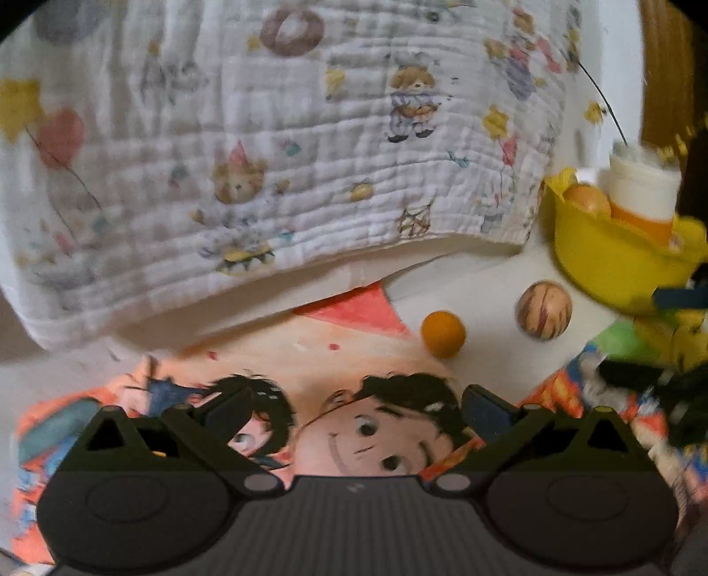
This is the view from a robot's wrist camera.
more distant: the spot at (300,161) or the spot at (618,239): spot at (618,239)
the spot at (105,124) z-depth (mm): 98
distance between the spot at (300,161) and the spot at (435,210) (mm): 111
